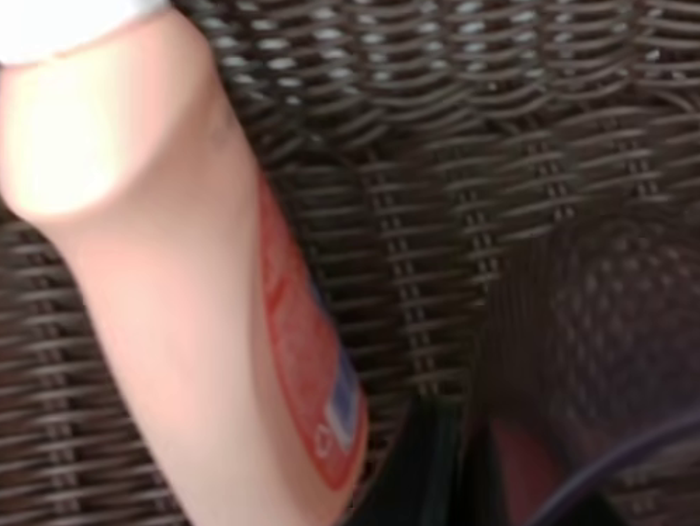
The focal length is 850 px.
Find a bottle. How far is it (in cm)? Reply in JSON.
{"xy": [125, 159], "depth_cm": 13.3}
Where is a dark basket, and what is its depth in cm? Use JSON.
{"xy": [463, 59], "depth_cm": 19.8}
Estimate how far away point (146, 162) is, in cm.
13.5
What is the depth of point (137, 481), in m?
0.205
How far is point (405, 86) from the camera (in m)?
0.202
